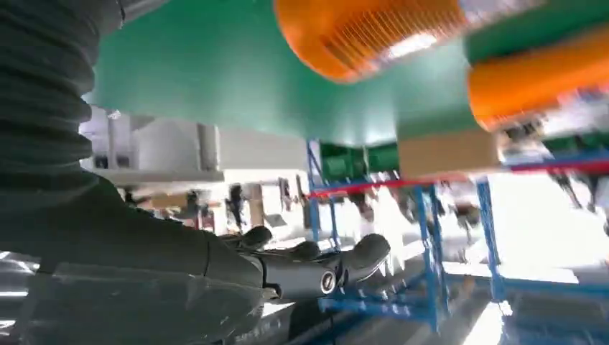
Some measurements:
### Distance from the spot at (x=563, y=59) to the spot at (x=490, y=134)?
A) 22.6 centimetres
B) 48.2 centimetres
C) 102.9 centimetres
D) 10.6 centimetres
B

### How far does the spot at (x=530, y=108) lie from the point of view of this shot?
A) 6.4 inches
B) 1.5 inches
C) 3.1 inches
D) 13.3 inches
D

